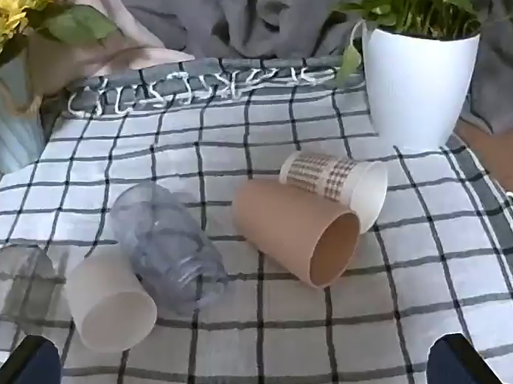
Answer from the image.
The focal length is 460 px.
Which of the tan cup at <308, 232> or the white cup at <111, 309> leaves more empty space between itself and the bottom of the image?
the tan cup
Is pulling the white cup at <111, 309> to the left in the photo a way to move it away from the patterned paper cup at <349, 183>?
yes
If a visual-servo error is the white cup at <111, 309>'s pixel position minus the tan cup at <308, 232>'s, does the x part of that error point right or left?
left
